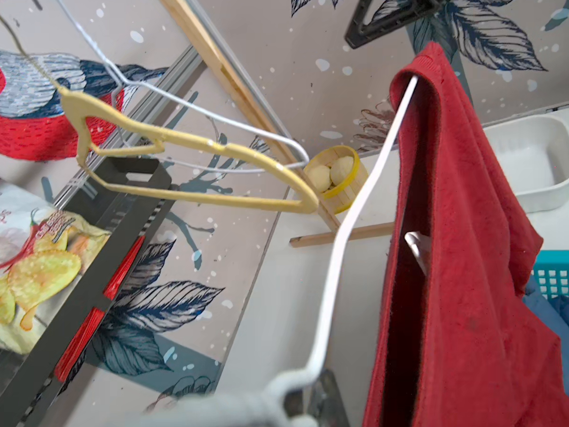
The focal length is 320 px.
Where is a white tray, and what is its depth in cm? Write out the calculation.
Position in the image: (531, 143)
Endpoints: (520, 118), (562, 204)
Apparent span = sqrt((562 - 520)^2 + (204 - 118)^2) = 96 px
True span ≈ 16.6 cm
Distance = focal length * true span / apparent span = 320 * 16.6 / 96 = 55.3 cm
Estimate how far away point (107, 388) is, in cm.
54.7
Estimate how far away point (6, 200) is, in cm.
40.4
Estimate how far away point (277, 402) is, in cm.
8.0
